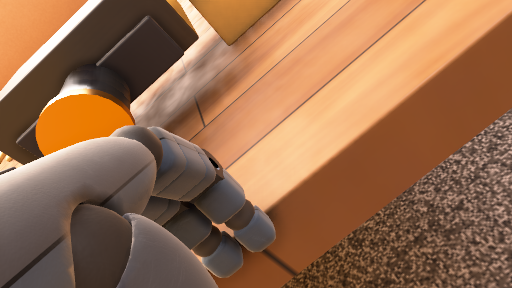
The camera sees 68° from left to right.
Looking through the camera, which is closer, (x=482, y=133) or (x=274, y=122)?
(x=274, y=122)

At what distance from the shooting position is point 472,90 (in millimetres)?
173

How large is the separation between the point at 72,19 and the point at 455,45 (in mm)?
290

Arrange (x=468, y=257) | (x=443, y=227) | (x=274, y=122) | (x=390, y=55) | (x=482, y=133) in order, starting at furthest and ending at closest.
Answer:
1. (x=482, y=133)
2. (x=443, y=227)
3. (x=468, y=257)
4. (x=274, y=122)
5. (x=390, y=55)

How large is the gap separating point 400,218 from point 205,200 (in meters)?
0.924

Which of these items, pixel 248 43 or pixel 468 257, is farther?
pixel 468 257

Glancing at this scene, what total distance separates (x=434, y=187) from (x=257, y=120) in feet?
2.870

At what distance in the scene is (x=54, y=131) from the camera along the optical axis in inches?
8.09

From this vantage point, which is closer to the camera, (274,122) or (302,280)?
(274,122)

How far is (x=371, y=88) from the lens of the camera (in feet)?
0.598

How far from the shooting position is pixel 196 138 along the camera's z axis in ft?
0.873

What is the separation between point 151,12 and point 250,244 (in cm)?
17.1

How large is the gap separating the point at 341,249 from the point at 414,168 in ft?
2.927

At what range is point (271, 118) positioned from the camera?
221 mm

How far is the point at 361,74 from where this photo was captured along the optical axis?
194 millimetres

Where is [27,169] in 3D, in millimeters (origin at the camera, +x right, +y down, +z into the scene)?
(-44, 5, 73)

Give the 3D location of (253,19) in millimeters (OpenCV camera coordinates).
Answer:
(-2, -109, 331)

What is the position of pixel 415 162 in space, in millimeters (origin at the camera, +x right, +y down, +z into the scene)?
(78, 9, 186)

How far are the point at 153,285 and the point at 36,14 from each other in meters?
1.123

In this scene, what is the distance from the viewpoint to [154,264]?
70 mm

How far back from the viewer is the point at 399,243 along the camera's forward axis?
3.055 feet

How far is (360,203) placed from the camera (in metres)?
0.189

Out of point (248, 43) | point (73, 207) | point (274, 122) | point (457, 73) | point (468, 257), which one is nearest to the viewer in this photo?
point (73, 207)
